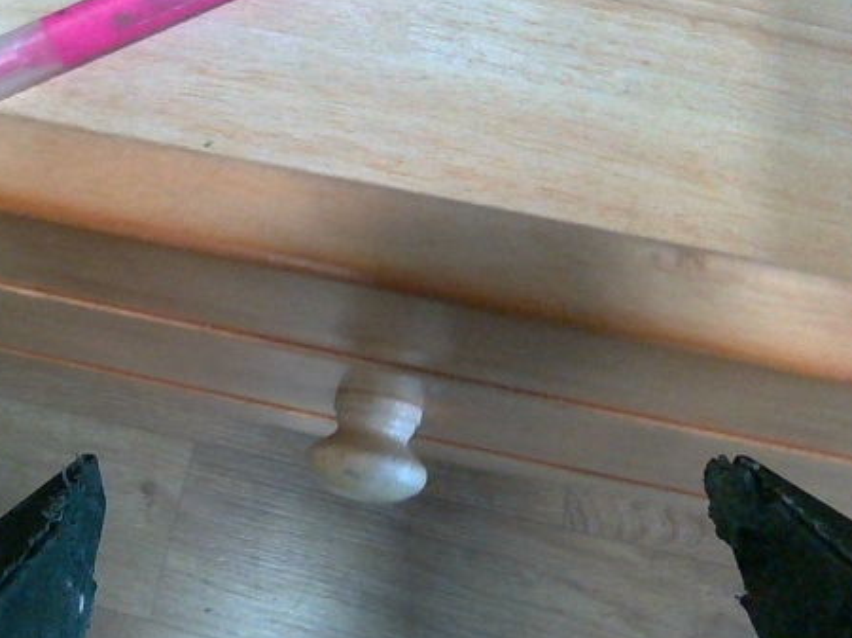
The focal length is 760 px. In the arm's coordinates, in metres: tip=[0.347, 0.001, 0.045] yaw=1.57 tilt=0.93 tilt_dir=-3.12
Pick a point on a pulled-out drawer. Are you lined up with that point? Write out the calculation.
Pulled-out drawer: at (525, 277)
Where the gripper would land if lowered vertically: (358, 595)
Gap right in the picture ≈ 0.014 m
Gap up in the picture ≈ 0.020 m
Picture right, in the arm's axes = (cos(yaw), sin(yaw)) = (cos(1.57), sin(1.57)) = (0.001, 1.000)
Picture up, in the arm's axes = (-sin(yaw), cos(yaw)) = (-1.000, 0.001)
Move = gap right × picture right + gap up × picture up = 0.014 × (0.001, 1.000) + 0.020 × (-1.000, 0.001) = (-0.020, 0.014) m
Target = tip + move = (0.347, 0.001) + (-0.020, 0.014) = (0.327, 0.015) m
Distance to move = √((-0.020)² + 0.014²) = 0.024 m
Lined up (within 0.02 m)? 0.024 ≥ 0.02, so no
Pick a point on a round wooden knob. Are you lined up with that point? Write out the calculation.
Round wooden knob: at (370, 440)
Where the gripper would land if lowered vertically: (358, 595)
Gap right in the picture ≈ -0.003 m
Gap up in the picture ≈ 0.015 m
Picture right, in the arm's axes = (cos(yaw), sin(yaw)) = (cos(1.57), sin(1.57)) = (0.001, 1.000)
Picture up, in the arm's axes = (-sin(yaw), cos(yaw)) = (-1.000, 0.001)
Move = gap right × picture right + gap up × picture up = -0.003 × (0.001, 1.000) + 0.015 × (-1.000, 0.001) = (-0.015, -0.003) m
Target = tip + move = (0.347, 0.001) + (-0.015, -0.003) = (0.332, -0.002) m
Distance to move = √((-0.015)² + (-0.003)²) = 0.015 m
Lined up (within 0.02 m)? 0.015 < 0.02, so yes
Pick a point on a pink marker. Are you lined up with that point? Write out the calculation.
Pink marker: at (137, 2)
Where the gripper would land if lowered vertically: (358, 595)
Gap right in the picture ≈ -0.070 m
Gap up in the picture ≈ 0.149 m
Picture right, in the arm's axes = (cos(yaw), sin(yaw)) = (cos(1.57), sin(1.57)) = (0.001, 1.000)
Picture up, in the arm's axes = (-sin(yaw), cos(yaw)) = (-1.000, 0.001)
Move = gap right × picture right + gap up × picture up = -0.070 × (0.001, 1.000) + 0.149 × (-1.000, 0.001) = (-0.149, -0.070) m
Target = tip + move = (0.347, 0.001) + (-0.149, -0.070) = (0.198, -0.069) m
Distance to move = √((-0.149)² + (-0.070)²) = 0.165 m
Lined up (within 0.02 m)? 0.165 ≥ 0.02, so no
